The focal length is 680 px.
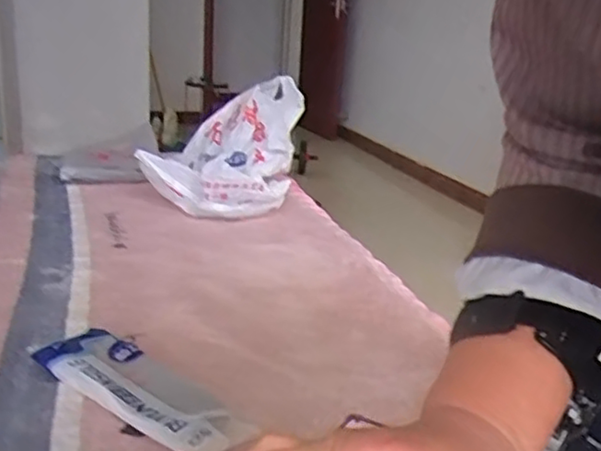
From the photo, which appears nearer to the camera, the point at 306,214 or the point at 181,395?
the point at 181,395

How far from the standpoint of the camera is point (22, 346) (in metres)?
0.87

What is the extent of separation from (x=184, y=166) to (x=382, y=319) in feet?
2.34

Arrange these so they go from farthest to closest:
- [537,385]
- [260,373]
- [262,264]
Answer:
[262,264], [260,373], [537,385]

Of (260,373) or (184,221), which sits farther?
(184,221)

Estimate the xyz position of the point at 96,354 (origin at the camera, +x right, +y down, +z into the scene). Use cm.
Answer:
(-24.5, 15.5, 80.7)

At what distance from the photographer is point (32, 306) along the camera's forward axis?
3.357 feet

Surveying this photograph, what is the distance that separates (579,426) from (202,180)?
122.6cm

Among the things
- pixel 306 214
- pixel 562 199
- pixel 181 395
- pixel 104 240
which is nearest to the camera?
pixel 562 199

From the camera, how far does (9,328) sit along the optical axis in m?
0.93

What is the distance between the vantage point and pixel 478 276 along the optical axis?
0.35 m

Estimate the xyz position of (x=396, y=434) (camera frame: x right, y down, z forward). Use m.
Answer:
(0.037, 0.081, 0.264)

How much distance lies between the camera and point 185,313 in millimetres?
1003

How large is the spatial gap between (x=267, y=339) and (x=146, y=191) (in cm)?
90.1

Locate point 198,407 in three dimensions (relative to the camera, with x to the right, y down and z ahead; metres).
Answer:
(-0.109, 0.195, 0.723)

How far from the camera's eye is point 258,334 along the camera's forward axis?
3.038 ft

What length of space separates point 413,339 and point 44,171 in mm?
1388

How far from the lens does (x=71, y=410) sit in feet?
2.45

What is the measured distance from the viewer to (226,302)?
105.0 cm

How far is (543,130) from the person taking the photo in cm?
35.1

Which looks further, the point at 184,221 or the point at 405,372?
the point at 184,221

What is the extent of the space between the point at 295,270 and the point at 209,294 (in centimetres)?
18.7

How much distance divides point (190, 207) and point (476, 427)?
4.031 feet
